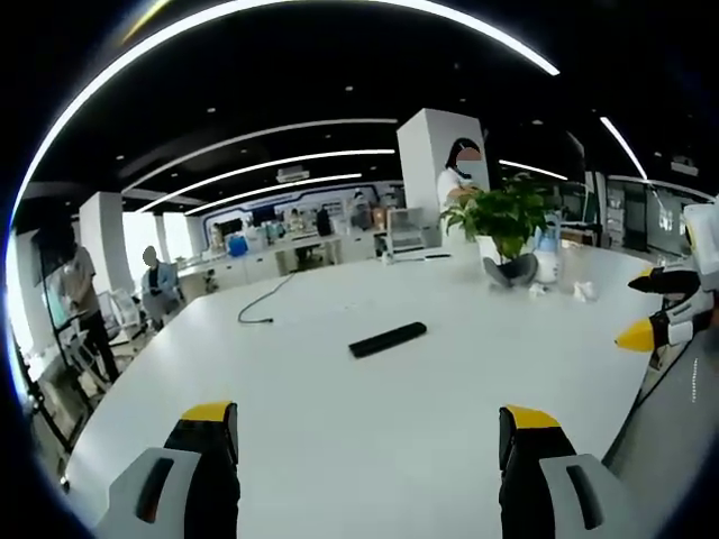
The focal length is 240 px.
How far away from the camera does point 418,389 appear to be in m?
0.300

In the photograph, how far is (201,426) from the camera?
64mm

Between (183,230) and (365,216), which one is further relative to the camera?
(183,230)

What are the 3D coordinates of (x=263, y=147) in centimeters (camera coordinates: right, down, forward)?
(-184.8, -239.2, 321.1)

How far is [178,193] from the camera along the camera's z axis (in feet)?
11.029

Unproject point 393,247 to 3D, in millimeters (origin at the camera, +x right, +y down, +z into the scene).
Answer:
(253, -480, 2764)

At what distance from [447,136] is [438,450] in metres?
3.374

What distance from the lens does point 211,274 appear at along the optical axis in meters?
2.236

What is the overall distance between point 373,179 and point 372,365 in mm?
5600

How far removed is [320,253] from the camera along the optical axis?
13.428 ft

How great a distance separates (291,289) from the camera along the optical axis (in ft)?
2.832

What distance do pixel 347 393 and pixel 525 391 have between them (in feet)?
0.806

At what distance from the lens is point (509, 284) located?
0.572 metres

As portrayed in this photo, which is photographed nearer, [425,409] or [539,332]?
[425,409]

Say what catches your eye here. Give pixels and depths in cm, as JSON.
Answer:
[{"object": "white desk", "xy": [337, 449], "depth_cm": 21.8}, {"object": "black remote control", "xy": [388, 339], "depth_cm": 42.2}]

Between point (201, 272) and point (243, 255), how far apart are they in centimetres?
59.7

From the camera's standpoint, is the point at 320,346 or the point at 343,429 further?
the point at 320,346

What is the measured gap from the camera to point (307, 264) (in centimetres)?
392.3
